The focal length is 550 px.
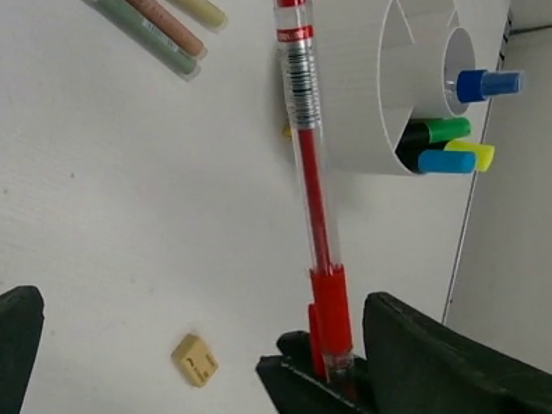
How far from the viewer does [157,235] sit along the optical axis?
1.130ft

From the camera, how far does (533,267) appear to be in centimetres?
81.8

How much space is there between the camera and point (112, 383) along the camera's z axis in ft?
1.061

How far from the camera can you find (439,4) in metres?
0.438

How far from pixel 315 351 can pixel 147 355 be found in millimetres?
199

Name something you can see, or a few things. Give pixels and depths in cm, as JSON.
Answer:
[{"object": "table", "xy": [57, 244], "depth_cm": 28.9}]

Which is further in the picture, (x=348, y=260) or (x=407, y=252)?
(x=407, y=252)

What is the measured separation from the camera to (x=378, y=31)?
0.359m

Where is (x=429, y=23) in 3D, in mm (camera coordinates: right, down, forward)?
(109, -131, 410)

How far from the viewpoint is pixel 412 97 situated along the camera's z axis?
39.7cm

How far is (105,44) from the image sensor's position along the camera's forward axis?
12.01 inches

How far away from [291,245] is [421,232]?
258 millimetres

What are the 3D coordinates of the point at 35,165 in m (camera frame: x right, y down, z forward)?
(-0.125, -0.022, 0.275)

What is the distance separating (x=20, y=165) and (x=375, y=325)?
20.9 centimetres

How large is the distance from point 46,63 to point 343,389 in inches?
8.60

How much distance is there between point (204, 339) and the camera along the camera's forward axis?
38.6 cm

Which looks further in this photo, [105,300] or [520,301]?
[520,301]

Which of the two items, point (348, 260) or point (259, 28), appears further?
point (348, 260)
